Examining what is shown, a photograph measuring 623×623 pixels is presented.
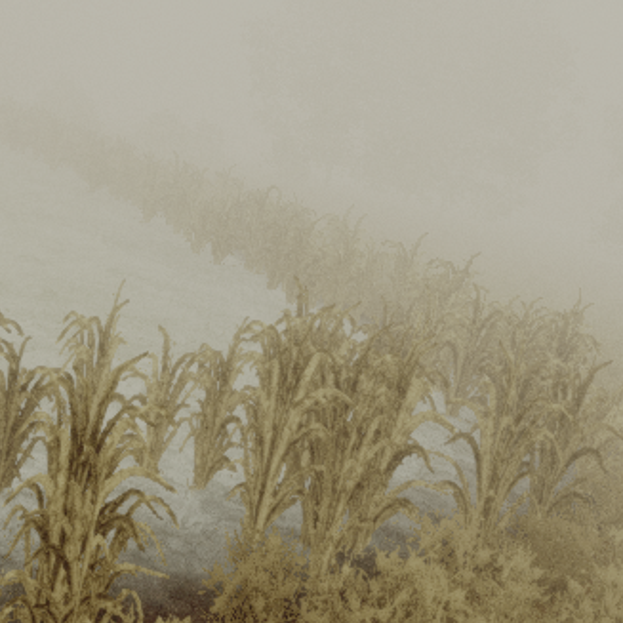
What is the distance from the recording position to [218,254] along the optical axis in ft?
46.9

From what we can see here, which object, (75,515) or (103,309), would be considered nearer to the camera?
(75,515)

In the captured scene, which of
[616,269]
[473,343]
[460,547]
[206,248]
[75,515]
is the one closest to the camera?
[75,515]

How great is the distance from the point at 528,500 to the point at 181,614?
178 inches

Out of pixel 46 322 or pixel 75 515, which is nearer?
pixel 75 515

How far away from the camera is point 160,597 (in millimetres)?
4457

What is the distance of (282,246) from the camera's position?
43.3ft

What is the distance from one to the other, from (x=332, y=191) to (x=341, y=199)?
6200 millimetres

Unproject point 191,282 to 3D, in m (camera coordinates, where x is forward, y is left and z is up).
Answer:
(12.82, 2.57, 0.67)

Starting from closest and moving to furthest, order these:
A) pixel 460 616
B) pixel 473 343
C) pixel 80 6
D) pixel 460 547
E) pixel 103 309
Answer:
1. pixel 460 616
2. pixel 460 547
3. pixel 473 343
4. pixel 103 309
5. pixel 80 6

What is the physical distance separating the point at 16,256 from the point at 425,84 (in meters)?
30.7

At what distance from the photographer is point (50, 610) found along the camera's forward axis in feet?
11.6

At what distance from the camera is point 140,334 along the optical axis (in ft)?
31.3

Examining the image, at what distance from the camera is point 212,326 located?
10644 mm

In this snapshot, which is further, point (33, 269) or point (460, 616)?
point (33, 269)

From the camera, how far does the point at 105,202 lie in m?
19.0

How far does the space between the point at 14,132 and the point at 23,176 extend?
6.12 m

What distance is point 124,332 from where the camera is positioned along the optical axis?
9.49 m

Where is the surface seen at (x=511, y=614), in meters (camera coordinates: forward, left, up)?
(4.69, -1.40, -2.10)
